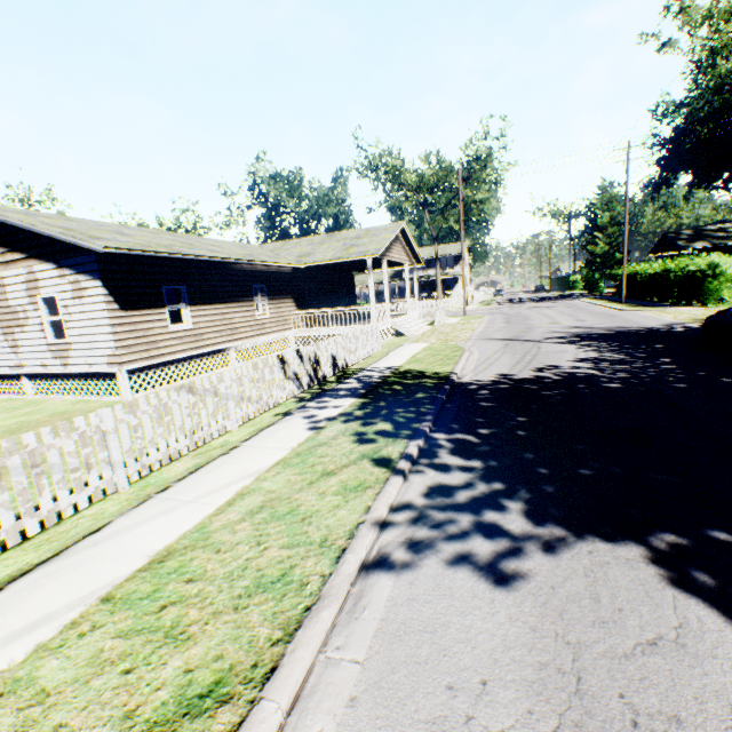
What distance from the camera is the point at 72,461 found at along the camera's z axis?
489 cm

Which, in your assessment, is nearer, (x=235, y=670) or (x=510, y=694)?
(x=510, y=694)

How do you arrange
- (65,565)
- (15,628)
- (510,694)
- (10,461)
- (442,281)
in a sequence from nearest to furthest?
(510,694) < (15,628) < (65,565) < (10,461) < (442,281)

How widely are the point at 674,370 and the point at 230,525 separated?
1087 centimetres

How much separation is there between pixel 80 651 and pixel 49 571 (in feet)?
4.68

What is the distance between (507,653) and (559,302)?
142 feet

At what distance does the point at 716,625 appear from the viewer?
2.64 metres

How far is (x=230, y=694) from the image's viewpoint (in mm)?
2375

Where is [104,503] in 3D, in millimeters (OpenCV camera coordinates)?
(-3724, 1964, 5215)

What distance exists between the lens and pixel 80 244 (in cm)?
1012

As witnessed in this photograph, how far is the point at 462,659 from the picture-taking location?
2578 millimetres

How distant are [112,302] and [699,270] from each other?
3091 cm

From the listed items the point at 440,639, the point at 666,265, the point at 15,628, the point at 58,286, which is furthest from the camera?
the point at 666,265

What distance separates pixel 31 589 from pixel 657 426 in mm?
8532

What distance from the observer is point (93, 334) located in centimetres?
1147

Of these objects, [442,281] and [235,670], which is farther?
[442,281]

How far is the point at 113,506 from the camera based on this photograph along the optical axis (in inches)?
202

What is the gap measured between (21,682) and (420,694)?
110 inches

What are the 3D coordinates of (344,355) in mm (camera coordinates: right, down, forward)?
(-763, -392, 13203)

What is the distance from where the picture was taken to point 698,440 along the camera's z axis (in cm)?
545

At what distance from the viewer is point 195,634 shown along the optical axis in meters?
2.85

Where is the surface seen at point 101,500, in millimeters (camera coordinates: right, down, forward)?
(-3852, 1955, 5324)
